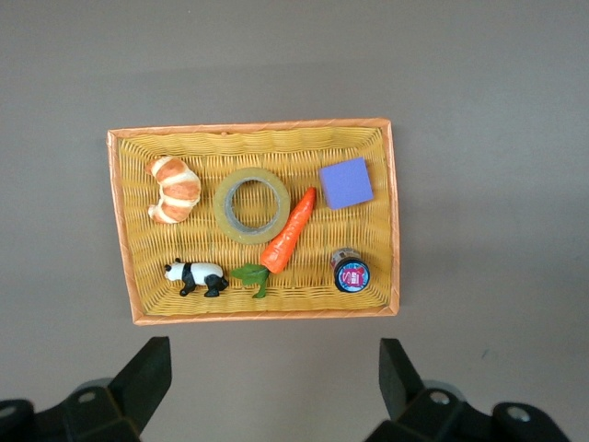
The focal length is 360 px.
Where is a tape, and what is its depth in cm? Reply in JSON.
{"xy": [242, 234], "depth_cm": 51.9}
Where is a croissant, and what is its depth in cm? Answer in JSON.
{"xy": [179, 183], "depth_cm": 50.8}
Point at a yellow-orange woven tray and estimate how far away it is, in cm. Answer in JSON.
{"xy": [293, 149], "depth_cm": 54.4}
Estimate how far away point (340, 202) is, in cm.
49.9
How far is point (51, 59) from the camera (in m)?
0.535
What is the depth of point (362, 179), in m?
0.494
